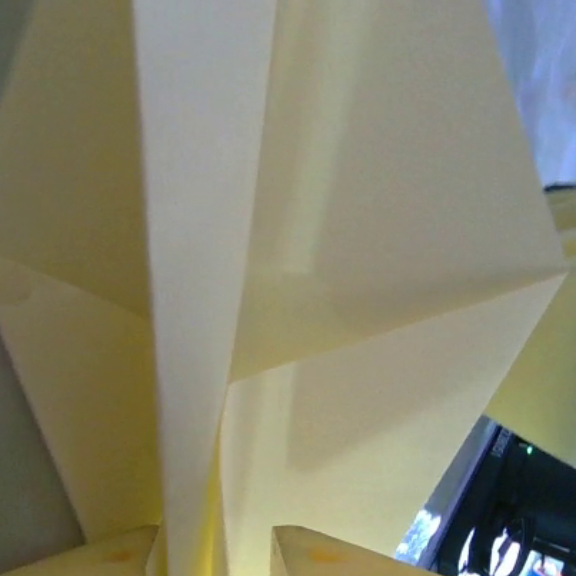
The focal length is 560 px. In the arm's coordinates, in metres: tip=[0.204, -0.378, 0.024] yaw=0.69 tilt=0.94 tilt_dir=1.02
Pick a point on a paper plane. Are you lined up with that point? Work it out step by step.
Paper plane: at (328, 215)
Where the gripper would land if lowered straight down: (219, 518)
Offset right in the image: about 0.017 m
Offset up in the image: about 0.050 m
Image right, in the arm's axes = (cos(yaw), sin(yaw)) = (cos(0.69), sin(0.69)) = (0.771, 0.637)
Image up, in the arm's axes = (-sin(yaw), cos(yaw)) = (-0.637, 0.771)
Move = offset right * image right + offset up * image up = 0.017 * (0.771, 0.637) + 0.050 * (-0.637, 0.771) = (-0.019, 0.049) m
Goal = tip + move = (0.204, -0.378) + (-0.019, 0.049) = (0.185, -0.329) m
Distance to move = sqrt((-0.019)^2 + 0.049^2) = 0.053 m
Lined up (within 0.02 m)? 0.053 >= 0.02, so no
